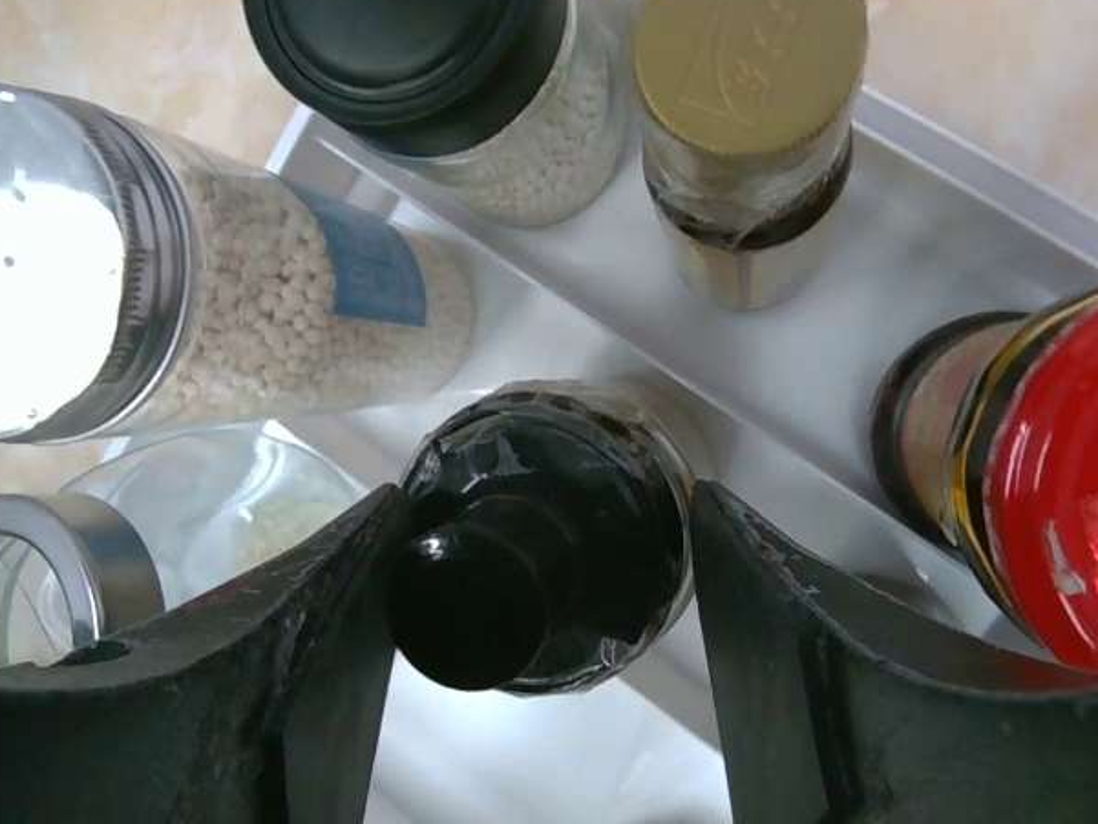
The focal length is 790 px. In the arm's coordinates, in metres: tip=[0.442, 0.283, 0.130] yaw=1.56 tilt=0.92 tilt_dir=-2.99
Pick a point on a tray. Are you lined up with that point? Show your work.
Tray: at (961, 240)
Spot straight below the gripper: (551, 499)
Gap right in the image ≈ 0.099 m
Gap up in the image ≈ 0.067 m
Image right, in the arm's axes = (cos(yaw), sin(yaw)) = (cos(1.56), sin(1.56)) = (0.011, 1.000)
Image up, in the arm's axes = (-sin(yaw), cos(yaw)) = (-1.000, 0.011)
Move = gap right × image right + gap up × image up = 0.099 × (0.011, 1.000) + 0.067 × (-1.000, 0.011) = (-0.066, 0.100) m
Target = tip + move = (0.442, 0.283) + (-0.066, 0.100) = (0.376, 0.383) m
Length of the move = √((-0.066)² + 0.100²) = 0.120 m
Lined up (within 0.02 m)? 0.120 ≥ 0.02, so no
